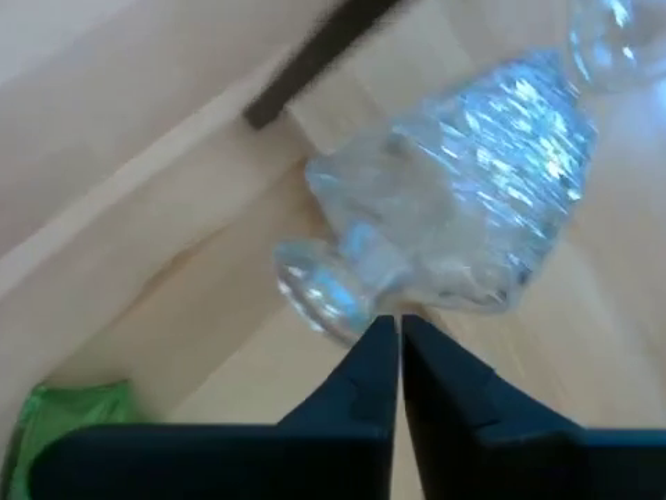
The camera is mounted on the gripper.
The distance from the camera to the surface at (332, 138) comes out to 7 in.
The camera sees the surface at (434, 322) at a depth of 8 in.
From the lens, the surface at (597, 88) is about 9 in away.
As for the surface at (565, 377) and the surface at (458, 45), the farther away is the surface at (565, 377).
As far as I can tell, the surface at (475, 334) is 9 in from the camera.
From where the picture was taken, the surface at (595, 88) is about 9 in away.
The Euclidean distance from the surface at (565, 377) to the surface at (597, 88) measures 6 in.
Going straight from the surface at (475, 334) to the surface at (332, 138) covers 5 in.
